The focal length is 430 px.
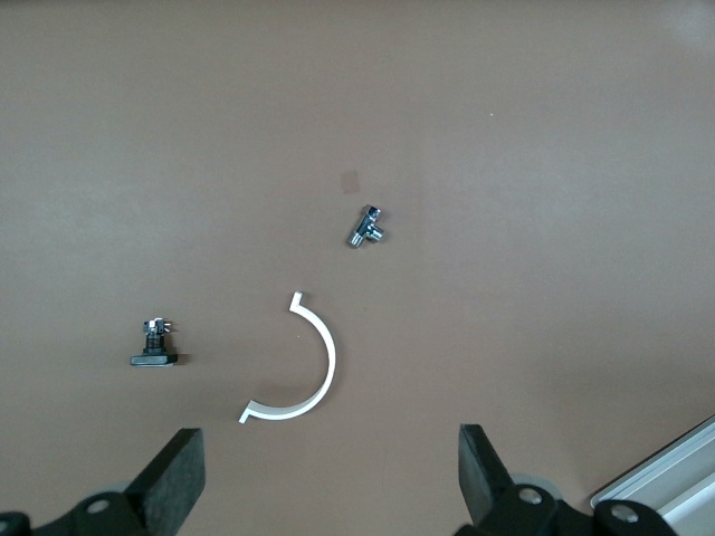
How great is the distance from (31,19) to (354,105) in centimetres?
45.2

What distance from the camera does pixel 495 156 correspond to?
1.956ft

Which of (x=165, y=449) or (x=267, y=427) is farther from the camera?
(x=267, y=427)

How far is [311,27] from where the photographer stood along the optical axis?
0.587 meters

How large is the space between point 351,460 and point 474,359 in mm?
226

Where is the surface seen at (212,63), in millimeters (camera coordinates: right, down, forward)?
(-203, -287, 588)

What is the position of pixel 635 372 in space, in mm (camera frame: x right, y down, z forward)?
(388, 141, 607)

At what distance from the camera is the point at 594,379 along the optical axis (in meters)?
0.608

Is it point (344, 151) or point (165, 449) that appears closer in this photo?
point (165, 449)

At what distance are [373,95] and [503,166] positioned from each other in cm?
20.4

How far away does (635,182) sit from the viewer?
59.8 cm

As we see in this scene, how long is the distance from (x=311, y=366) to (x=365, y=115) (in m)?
0.356

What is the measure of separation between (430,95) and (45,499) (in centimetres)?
78.5

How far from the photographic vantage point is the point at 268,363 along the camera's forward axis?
605 mm

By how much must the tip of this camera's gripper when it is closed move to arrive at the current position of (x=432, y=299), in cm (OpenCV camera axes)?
(11.0, -2.5, 43.9)

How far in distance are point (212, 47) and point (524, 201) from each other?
0.478 m

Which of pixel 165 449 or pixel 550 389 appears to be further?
pixel 550 389

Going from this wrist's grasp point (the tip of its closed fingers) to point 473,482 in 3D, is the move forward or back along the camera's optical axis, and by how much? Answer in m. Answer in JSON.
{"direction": "back", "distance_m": 0.033}

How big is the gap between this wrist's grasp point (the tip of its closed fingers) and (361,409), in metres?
0.463

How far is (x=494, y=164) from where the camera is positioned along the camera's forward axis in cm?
59.7

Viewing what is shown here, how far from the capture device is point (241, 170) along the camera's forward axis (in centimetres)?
59.4

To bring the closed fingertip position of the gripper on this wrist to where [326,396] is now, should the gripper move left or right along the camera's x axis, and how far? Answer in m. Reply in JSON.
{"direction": "left", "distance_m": 0.038}

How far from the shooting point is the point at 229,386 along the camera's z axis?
1.988 feet

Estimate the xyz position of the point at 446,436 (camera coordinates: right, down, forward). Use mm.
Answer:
(121, 231, 611)

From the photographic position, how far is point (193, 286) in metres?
0.600
